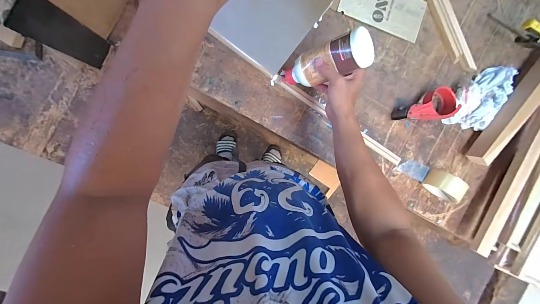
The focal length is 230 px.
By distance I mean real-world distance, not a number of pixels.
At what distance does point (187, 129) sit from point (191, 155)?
0.159 m

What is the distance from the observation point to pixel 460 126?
26.17 inches

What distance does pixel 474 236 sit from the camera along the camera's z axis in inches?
26.35

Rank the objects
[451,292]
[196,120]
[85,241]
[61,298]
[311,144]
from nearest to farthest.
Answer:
[61,298], [85,241], [451,292], [311,144], [196,120]

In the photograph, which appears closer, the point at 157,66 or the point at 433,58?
the point at 157,66

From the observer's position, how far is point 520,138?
0.659 m

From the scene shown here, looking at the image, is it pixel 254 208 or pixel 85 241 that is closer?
pixel 85 241

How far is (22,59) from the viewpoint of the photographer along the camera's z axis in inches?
50.93

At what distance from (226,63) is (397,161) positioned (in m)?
0.525

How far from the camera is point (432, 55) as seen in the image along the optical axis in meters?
0.637

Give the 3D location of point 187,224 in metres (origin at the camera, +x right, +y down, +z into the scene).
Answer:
(-0.125, 0.109, 0.349)

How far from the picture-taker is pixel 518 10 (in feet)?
2.169

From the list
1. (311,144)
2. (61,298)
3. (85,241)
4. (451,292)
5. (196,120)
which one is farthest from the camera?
(196,120)

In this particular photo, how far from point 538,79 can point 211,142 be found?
1358 millimetres

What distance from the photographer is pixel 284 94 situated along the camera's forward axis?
1.925ft

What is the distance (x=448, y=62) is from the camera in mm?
641

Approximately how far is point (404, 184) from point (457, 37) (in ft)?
1.370

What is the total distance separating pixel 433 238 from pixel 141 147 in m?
2.166

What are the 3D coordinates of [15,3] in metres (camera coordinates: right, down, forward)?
(-0.867, -0.505, 0.785)

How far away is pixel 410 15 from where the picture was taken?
2.028ft

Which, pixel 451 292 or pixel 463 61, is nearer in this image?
pixel 451 292

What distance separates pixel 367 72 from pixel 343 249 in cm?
49.5

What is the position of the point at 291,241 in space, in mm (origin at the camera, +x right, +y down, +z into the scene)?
(27, 114, 295)
